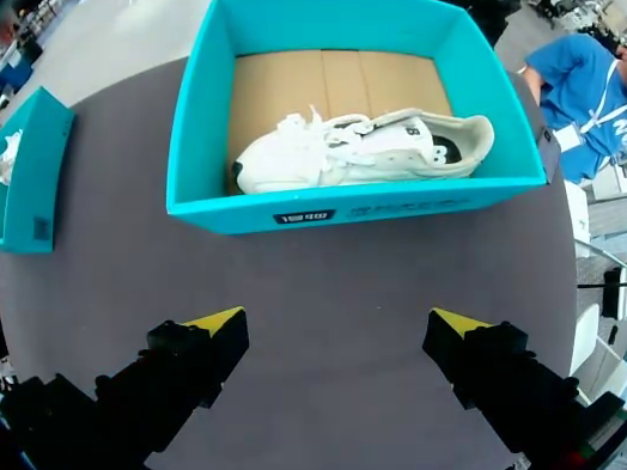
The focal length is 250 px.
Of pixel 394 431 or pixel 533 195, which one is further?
pixel 533 195

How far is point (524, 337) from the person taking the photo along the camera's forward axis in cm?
5.8

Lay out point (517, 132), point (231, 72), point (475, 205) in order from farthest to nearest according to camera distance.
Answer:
1. point (231, 72)
2. point (475, 205)
3. point (517, 132)

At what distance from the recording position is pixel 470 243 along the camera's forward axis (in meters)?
0.31

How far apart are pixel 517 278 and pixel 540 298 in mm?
87

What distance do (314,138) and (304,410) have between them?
33.9cm

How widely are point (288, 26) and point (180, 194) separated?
0.980 ft

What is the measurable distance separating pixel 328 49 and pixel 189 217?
0.35 meters

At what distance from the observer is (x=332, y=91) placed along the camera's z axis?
1.074 feet

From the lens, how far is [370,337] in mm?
298

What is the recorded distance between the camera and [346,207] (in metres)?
0.21

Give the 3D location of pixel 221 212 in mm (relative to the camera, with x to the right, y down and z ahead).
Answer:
(-70, -17, 184)

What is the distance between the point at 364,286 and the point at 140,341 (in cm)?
33.8

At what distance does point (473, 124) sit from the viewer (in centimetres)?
21.5

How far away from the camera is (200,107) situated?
21.4 centimetres

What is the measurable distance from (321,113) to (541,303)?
1.656 feet

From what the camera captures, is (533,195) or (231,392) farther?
(533,195)

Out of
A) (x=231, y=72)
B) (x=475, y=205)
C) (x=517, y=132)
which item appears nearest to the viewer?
(x=517, y=132)

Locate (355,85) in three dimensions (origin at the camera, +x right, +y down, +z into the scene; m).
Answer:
(0.060, -0.227, 0.330)

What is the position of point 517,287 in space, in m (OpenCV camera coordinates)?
(0.332, 0.094, 0.309)

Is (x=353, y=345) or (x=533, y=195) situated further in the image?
(x=533, y=195)

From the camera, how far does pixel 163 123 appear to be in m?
0.32

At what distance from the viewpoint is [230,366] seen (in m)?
0.09
